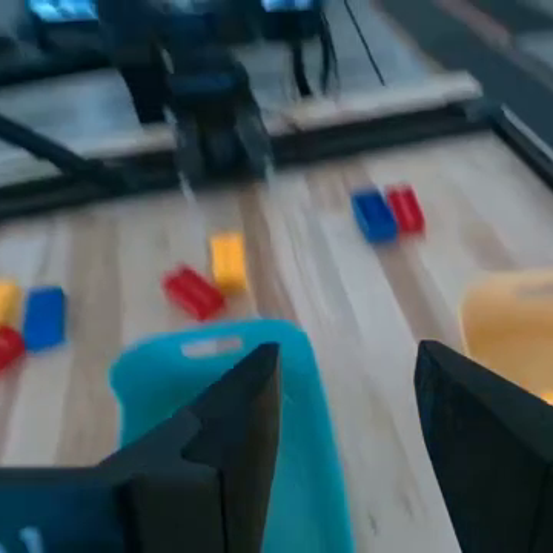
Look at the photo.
Which side of the red block @ (194,294) is its far side from the gripper, right or left, as the camera sees it?
Left.
If the red block @ (194,294) is going to bump into the blue block @ (43,327) by moving sideways, it has to move which way in the picture, left or right?
Left.
